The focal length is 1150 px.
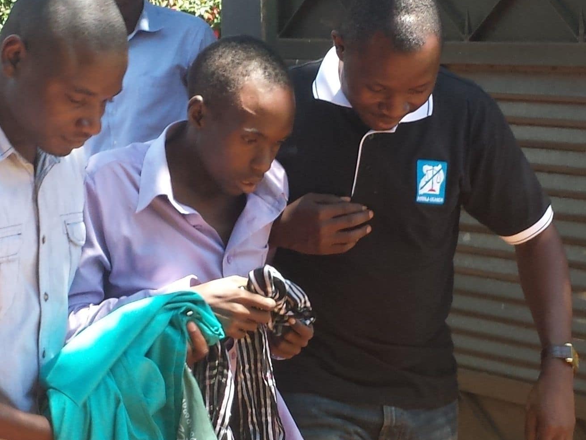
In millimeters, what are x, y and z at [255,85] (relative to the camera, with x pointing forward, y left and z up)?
(2444, 79, 283)

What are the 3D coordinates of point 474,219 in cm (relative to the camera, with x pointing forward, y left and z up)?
(362, -57, 0)

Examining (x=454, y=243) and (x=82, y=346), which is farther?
(x=454, y=243)

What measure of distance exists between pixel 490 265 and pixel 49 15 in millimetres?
2117

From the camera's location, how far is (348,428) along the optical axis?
2.72 m

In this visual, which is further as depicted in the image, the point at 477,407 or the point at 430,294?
the point at 477,407

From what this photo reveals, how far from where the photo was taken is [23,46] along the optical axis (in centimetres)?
207

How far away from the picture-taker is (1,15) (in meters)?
11.7

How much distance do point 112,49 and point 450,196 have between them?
3.47 ft

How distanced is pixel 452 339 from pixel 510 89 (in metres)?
0.83

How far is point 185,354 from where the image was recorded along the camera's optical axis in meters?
2.20

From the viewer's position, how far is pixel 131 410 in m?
2.17

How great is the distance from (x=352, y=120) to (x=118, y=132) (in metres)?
1.28

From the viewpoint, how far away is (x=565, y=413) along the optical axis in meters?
2.85

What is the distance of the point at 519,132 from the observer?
370 centimetres

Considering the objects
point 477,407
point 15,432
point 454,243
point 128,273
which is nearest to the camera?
point 15,432

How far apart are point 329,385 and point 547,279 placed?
0.66 m

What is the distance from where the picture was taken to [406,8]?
2.64m

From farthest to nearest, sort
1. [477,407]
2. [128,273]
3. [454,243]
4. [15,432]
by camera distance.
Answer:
[477,407] → [454,243] → [128,273] → [15,432]

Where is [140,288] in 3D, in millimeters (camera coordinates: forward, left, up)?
(2390, 316, -142)

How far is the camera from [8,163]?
7.03ft

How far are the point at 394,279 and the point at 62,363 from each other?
0.92m

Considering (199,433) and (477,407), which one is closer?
(199,433)
